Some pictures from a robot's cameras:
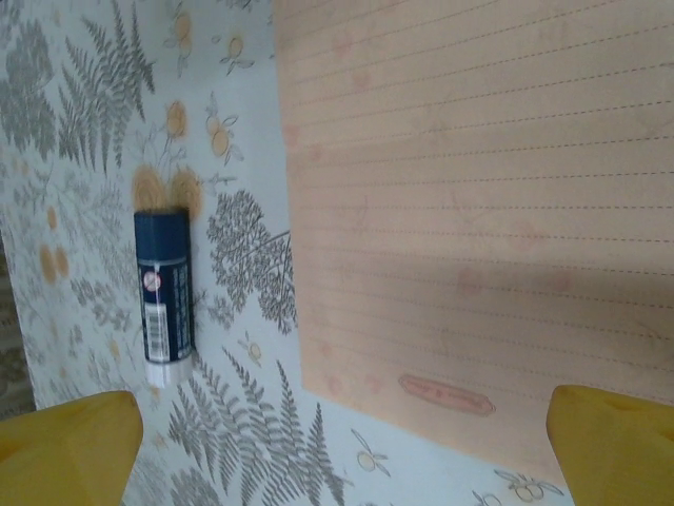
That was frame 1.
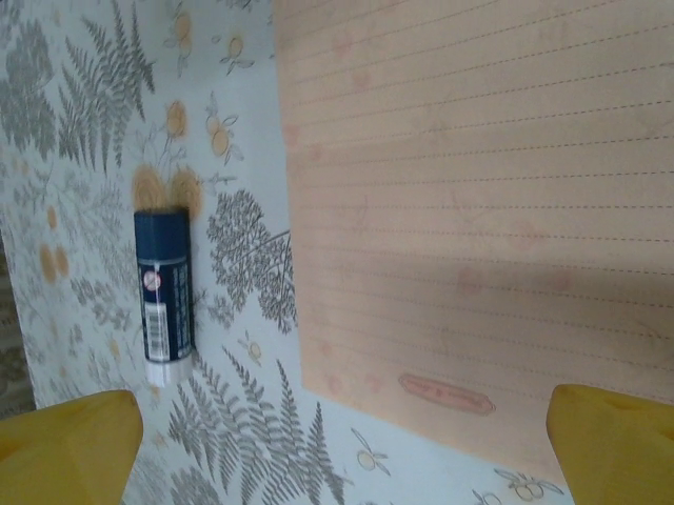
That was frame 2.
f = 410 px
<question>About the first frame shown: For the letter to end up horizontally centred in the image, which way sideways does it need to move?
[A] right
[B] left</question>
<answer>B</answer>
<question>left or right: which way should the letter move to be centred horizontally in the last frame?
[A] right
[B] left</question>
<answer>B</answer>
